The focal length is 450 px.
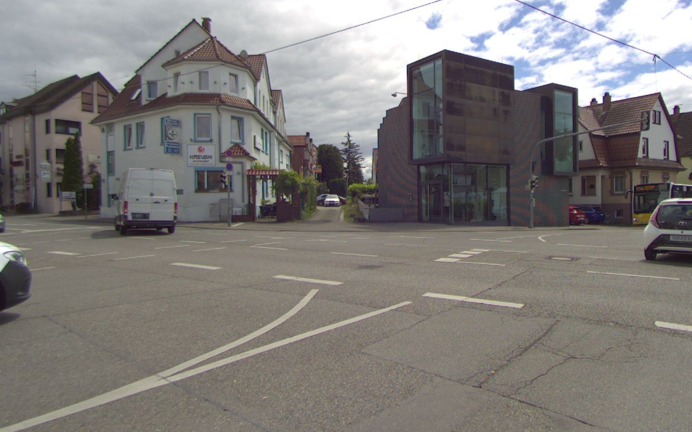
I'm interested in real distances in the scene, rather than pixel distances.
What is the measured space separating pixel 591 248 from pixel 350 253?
6.43m

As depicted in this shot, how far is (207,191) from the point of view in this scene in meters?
29.9

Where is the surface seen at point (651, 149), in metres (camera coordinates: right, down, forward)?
(26.73, -5.57, 37.70)

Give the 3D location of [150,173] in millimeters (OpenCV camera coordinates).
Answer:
(-7432, -1569, 17693)

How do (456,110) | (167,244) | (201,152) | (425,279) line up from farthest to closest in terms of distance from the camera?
(201,152), (456,110), (167,244), (425,279)

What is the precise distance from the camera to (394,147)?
30682 mm

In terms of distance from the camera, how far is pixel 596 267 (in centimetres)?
841

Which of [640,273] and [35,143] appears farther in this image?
[35,143]

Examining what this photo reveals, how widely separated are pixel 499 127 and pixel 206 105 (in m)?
18.9

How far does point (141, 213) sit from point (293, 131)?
56195 millimetres

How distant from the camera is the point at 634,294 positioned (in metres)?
6.25

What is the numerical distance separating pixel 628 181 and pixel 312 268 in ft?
121

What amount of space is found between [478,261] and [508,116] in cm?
2169

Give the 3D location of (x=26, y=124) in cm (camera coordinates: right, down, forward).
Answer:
(-3223, -892, 4770)

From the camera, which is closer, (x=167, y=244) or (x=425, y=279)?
(x=425, y=279)

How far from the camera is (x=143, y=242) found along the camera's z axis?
13.6 metres

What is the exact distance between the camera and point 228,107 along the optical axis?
3031 cm

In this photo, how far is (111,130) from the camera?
3484cm

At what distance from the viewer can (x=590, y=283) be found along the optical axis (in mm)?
7110

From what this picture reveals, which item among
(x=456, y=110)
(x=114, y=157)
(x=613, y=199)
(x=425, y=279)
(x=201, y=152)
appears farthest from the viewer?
(x=613, y=199)

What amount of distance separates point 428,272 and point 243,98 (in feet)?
85.4

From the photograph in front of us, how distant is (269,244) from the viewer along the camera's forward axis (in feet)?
41.9
